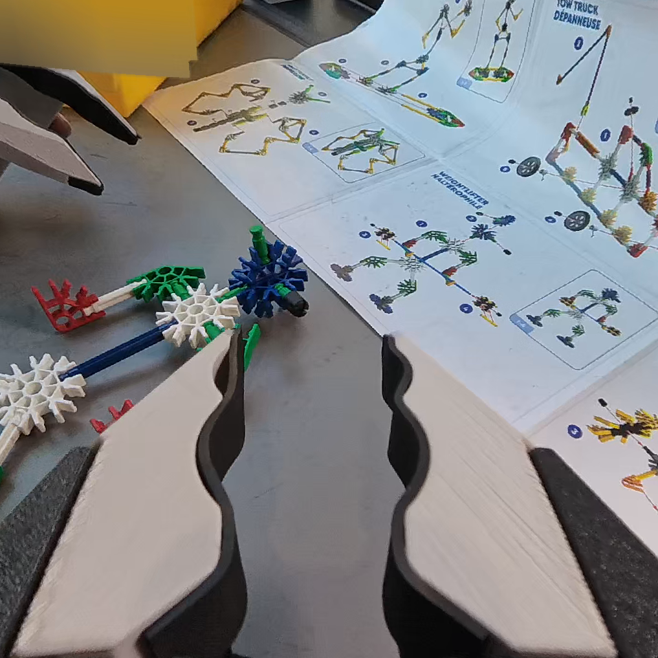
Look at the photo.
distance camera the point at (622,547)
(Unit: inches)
2.9 inches from the camera.
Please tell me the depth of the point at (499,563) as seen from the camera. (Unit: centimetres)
I'd say 7.0 centimetres.
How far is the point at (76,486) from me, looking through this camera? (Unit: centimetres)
About 8.2 centimetres from the camera.
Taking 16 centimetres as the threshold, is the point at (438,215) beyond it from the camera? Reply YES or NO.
YES
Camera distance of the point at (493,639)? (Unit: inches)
Approximately 2.4 inches.
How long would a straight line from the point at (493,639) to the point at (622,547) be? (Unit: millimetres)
That's roughly 27 millimetres.
